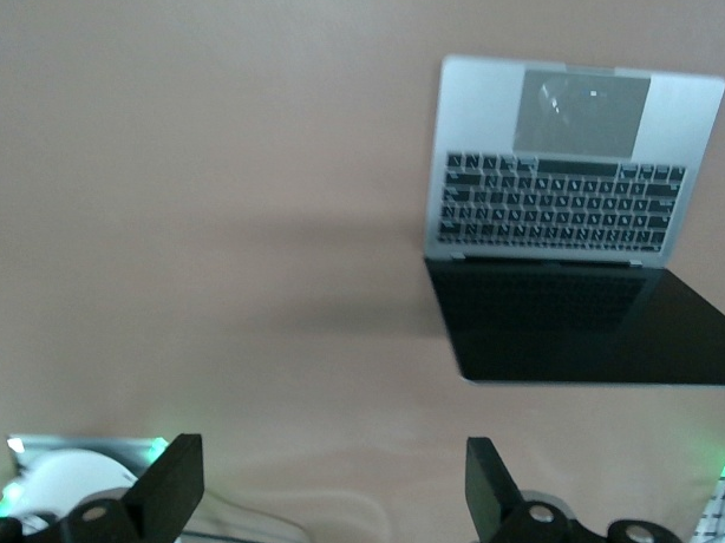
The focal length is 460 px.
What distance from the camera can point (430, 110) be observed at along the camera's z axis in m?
0.472

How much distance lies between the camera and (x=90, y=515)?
10.2 centimetres

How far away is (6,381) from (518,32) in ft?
2.313

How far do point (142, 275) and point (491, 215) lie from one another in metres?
0.400

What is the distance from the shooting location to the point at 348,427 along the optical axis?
610 mm

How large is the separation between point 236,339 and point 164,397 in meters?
0.127

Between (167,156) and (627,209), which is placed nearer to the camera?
(167,156)

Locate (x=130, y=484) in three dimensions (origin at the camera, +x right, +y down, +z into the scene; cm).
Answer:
(-30.6, 28.1, 59.9)

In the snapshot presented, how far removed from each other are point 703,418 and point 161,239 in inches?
30.06

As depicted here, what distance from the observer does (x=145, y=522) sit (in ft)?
0.370

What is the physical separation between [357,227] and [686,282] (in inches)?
16.43

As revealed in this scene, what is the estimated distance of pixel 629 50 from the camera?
462 millimetres

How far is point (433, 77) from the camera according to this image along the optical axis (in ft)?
1.512

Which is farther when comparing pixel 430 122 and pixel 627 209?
pixel 627 209

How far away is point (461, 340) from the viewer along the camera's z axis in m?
0.396

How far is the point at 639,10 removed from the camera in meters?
0.450

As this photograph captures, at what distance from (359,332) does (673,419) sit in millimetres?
474

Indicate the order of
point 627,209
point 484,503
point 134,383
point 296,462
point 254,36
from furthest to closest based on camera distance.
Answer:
point 296,462 → point 134,383 → point 627,209 → point 254,36 → point 484,503

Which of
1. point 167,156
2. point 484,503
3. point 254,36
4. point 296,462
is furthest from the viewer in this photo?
point 296,462

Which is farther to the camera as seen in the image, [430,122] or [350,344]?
[350,344]

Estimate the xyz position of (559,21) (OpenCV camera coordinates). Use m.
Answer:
(0.195, -0.248, 0.449)

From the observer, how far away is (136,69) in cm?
44.0

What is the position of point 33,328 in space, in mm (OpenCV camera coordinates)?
(-384, 67, 531)
